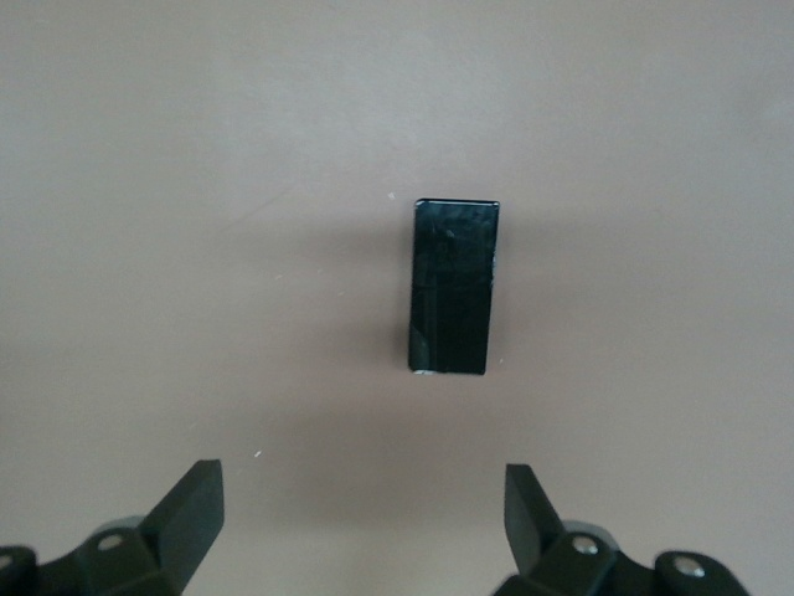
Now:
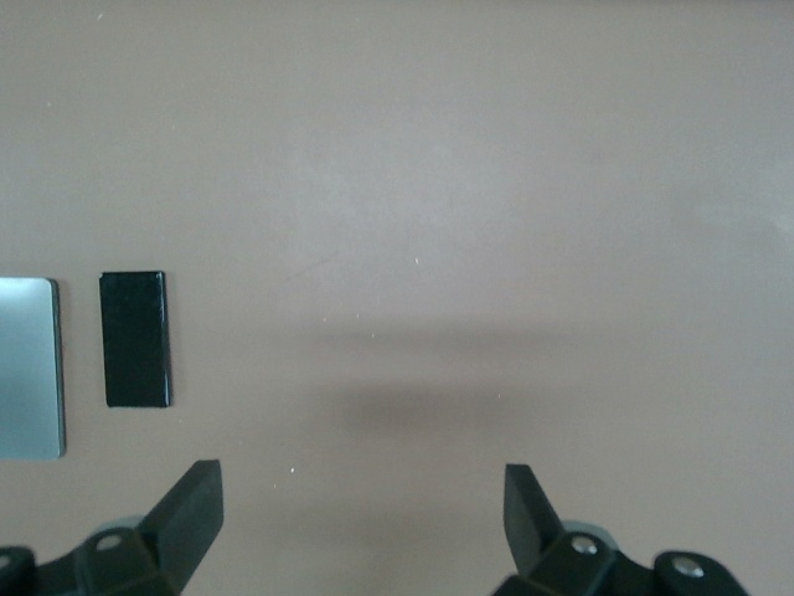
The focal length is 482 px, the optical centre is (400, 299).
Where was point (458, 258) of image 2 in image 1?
[446, 190]
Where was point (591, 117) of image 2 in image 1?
out of view
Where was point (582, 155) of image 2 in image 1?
[614, 38]
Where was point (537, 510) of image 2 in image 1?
on the gripper
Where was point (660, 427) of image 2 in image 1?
[697, 389]
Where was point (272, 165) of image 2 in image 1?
[188, 72]
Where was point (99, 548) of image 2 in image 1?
on the gripper
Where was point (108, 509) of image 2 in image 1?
[50, 503]
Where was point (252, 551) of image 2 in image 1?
[221, 540]
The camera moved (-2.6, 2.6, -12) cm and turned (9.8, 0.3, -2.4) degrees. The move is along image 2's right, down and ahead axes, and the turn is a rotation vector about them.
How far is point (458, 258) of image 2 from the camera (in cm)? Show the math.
In image 1: (446, 190)
Lens distortion: small
Corrected for the turn = (446, 190) rotated by (-9.8, -0.3, 2.4) degrees = (445, 276)
Parallax in y = 276 - 258 = 18 px
Pixels from centre = 276 - 299 = -23 px
Depth = (focal length * move down - pixels from centre * move ahead) / parallax = (482 * 2.6 - (-23) * (-12)) / 18 = (1253.2 - 276) / 18 = 977.2 / 18 = 54.3 cm
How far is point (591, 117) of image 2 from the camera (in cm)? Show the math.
In image 1: out of view, so can't triangulate
Depth by eye: about 52.8 cm
